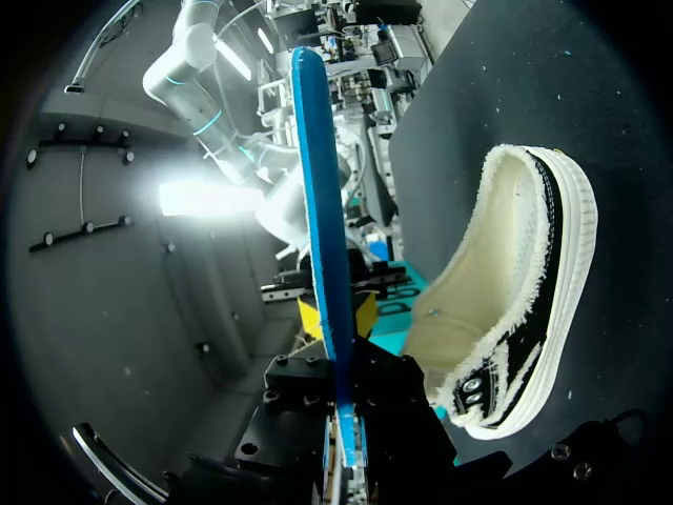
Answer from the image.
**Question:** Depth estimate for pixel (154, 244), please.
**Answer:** 76.0 in

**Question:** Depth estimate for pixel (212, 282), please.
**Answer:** 116.0 in

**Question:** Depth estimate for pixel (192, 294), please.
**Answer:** 100.0 in

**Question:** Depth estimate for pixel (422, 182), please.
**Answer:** 15.4 in

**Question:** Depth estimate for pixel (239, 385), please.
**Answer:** 111.8 in

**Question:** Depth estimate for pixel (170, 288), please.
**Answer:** 84.9 in

